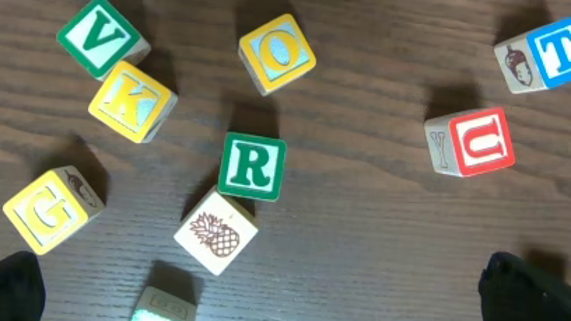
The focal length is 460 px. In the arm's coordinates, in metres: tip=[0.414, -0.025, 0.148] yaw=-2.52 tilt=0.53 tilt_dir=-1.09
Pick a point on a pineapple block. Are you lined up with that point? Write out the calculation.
Pineapple block: at (219, 229)
Spot straight below the gripper: (235, 205)
Error right in the image ≈ -0.007 m
Error up in the image ≈ -0.012 m
Image right, in the arm's axes = (cos(yaw), sin(yaw)) = (cos(-2.52), sin(-2.52)) = (-0.813, -0.582)
Image up, in the arm's axes = (-sin(yaw), cos(yaw)) = (0.582, -0.813)
Move = error right * image right + error up * image up = -0.007 * (-0.813, -0.582) + (-0.012) * (0.582, -0.813) = (-0.001, 0.014) m
Goal = tip + move = (0.414, -0.025) + (-0.001, 0.014) = (0.413, -0.011) m
Length of the move = sqrt((-0.001)^2 + 0.014^2) = 0.014 m
Lined up (within 0.02 m)? 0.014 < 0.02, so yes
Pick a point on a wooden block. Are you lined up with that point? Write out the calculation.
Wooden block: at (51, 209)
Spot straight below the gripper: (235, 205)
Error right in the image ≈ -0.087 m
Error up in the image ≈ -0.003 m
Image right, in the arm's axes = (cos(yaw), sin(yaw)) = (cos(-2.52), sin(-2.52)) = (-0.813, -0.582)
Image up, in the arm's axes = (-sin(yaw), cos(yaw)) = (0.582, -0.813)
Move = error right * image right + error up * image up = -0.087 * (-0.813, -0.582) + (-0.003) * (0.582, -0.813) = (0.069, 0.053) m
Goal = tip + move = (0.414, -0.025) + (0.069, 0.053) = (0.483, 0.028) m
Length of the move = sqrt(0.069^2 + 0.053^2) = 0.087 m
Lined up (within 0.02 m)? 0.087 >= 0.02, so no
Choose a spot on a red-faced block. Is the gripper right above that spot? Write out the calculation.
Red-faced block: at (468, 136)
Spot straight below the gripper: (235, 205)
Error right in the image ≈ 0.116 m
Error up in the image ≈ 0.034 m
Image right, in the arm's axes = (cos(yaw), sin(yaw)) = (cos(-2.52), sin(-2.52)) = (-0.813, -0.582)
Image up, in the arm's axes = (-sin(yaw), cos(yaw)) = (0.582, -0.813)
Move = error right * image right + error up * image up = 0.116 * (-0.813, -0.582) + 0.034 * (0.582, -0.813) = (-0.075, -0.095) m
Goal = tip + move = (0.414, -0.025) + (-0.075, -0.095) = (0.339, -0.120) m
Length of the move = sqrt((-0.075)^2 + (-0.095)^2) = 0.121 m
Lined up (within 0.02 m)? 0.121 >= 0.02, so no
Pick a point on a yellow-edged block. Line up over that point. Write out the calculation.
Yellow-edged block: at (132, 104)
Spot straight below the gripper: (235, 205)
Error right in the image ≈ -0.049 m
Error up in the image ≈ 0.048 m
Image right, in the arm's axes = (cos(yaw), sin(yaw)) = (cos(-2.52), sin(-2.52)) = (-0.813, -0.582)
Image up, in the arm's axes = (-sin(yaw), cos(yaw)) = (0.582, -0.813)
Move = error right * image right + error up * image up = -0.049 * (-0.813, -0.582) + 0.048 * (0.582, -0.813) = (0.068, -0.011) m
Goal = tip + move = (0.414, -0.025) + (0.068, -0.011) = (0.482, -0.036) m
Length of the move = sqrt(0.068^2 + (-0.011)^2) = 0.069 m
Already lined up (within 0.02 m)? 0.069 >= 0.02, so no
